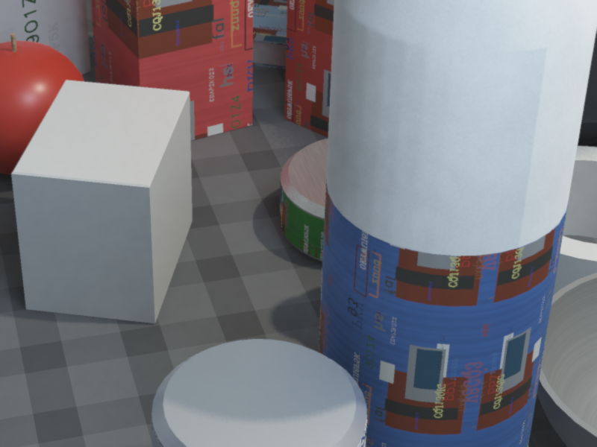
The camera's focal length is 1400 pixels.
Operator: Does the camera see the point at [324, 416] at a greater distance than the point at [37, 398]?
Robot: No
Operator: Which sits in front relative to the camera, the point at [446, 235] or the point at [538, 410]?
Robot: point at [446, 235]
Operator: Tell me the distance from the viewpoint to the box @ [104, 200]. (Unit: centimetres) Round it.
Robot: 65
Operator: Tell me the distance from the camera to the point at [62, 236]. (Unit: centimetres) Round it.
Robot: 66
